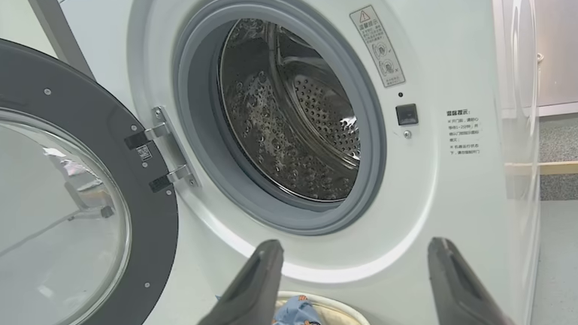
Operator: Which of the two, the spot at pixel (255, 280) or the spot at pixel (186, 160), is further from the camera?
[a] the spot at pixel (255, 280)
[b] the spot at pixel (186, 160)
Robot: b
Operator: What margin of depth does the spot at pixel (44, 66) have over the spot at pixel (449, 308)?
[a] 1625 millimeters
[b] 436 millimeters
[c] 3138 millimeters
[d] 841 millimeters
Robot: b
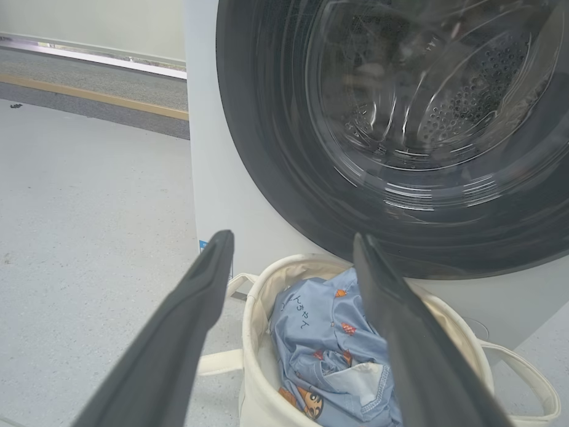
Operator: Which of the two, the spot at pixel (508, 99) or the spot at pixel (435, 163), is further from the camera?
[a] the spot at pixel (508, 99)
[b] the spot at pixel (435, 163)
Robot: b
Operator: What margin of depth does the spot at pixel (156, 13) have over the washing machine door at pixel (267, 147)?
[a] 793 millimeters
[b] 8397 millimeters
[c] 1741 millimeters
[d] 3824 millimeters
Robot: a
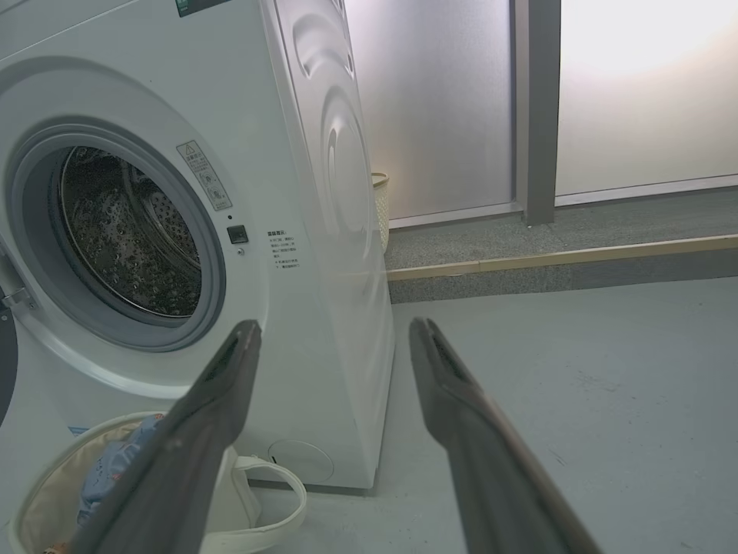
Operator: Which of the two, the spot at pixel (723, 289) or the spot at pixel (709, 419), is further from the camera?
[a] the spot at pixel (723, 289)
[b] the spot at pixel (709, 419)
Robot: a
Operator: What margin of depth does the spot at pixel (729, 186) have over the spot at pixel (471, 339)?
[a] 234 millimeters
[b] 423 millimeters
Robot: a
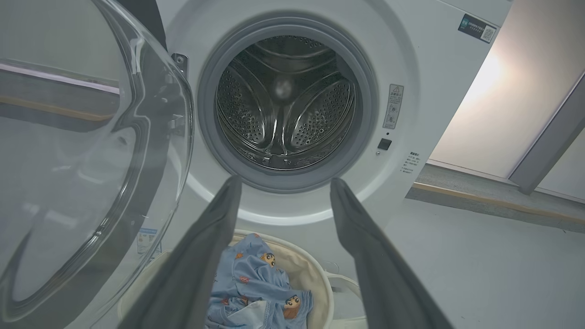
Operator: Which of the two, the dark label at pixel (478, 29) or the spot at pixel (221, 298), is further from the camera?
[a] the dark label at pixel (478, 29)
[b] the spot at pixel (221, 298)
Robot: b
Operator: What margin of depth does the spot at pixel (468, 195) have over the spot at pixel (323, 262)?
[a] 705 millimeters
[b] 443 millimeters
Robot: a
